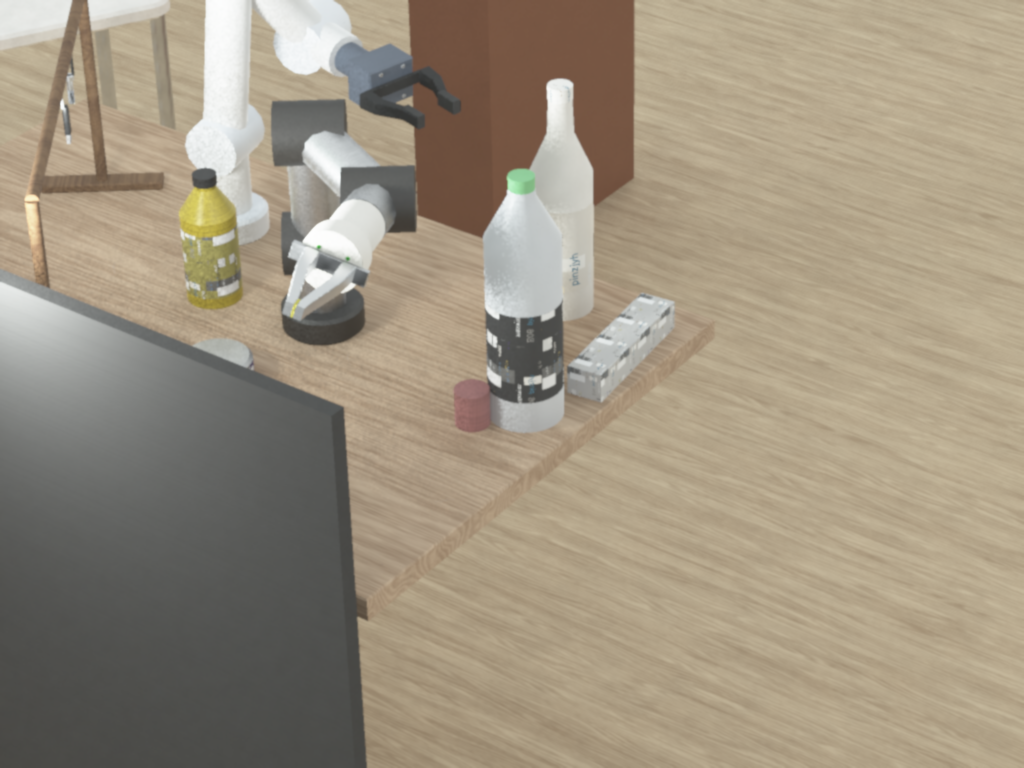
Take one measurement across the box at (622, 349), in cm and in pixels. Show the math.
True size: about 5.7 cm
Edges: (603, 330), (637, 364)
Size in pixels = sqrt((637 - 603)^2 + (364 - 330)^2) = 48 px
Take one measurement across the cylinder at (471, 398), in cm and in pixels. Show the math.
True size: about 6.0 cm
Edges: (471, 379), (473, 431)
Size in pixels = sqrt((473 - 471)^2 + (431 - 379)^2) = 52 px
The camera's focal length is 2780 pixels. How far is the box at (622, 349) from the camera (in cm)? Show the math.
Distance = focal length * true size / size in pixels = 2780 * 5.7 / 48 = 330.1 cm
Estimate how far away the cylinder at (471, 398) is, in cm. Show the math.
Distance = focal length * true size / size in pixels = 2780 * 6.0 / 52 = 320.8 cm
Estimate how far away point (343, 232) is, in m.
2.99
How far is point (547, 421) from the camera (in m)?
3.18
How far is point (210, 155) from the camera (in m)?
3.48
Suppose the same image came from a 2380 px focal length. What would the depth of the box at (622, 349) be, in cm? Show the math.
Distance = focal length * true size / size in pixels = 2380 * 5.7 / 48 = 282.6 cm
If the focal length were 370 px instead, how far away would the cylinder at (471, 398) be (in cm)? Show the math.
Distance = focal length * true size / size in pixels = 370 * 6.0 / 52 = 42.7 cm
